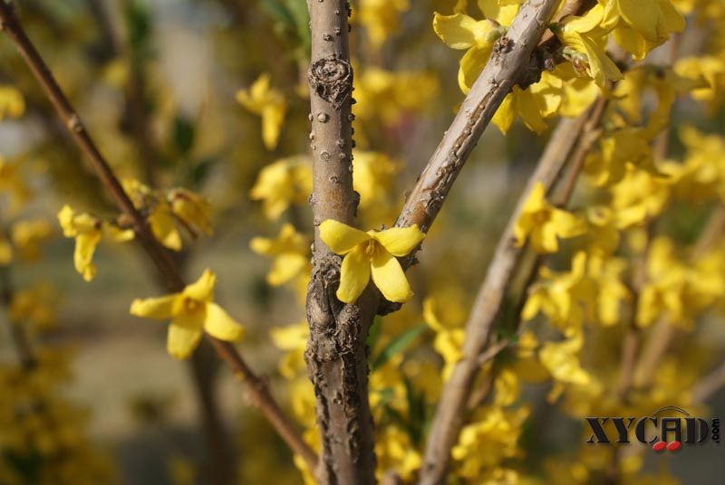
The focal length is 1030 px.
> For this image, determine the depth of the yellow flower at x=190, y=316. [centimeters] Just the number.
27.7
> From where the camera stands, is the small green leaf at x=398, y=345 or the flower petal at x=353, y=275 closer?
flower petal
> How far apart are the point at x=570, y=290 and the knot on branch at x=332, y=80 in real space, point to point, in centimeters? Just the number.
12.2
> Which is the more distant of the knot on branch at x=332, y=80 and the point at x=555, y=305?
point at x=555, y=305
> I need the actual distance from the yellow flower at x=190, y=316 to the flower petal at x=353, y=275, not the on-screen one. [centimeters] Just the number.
6.8
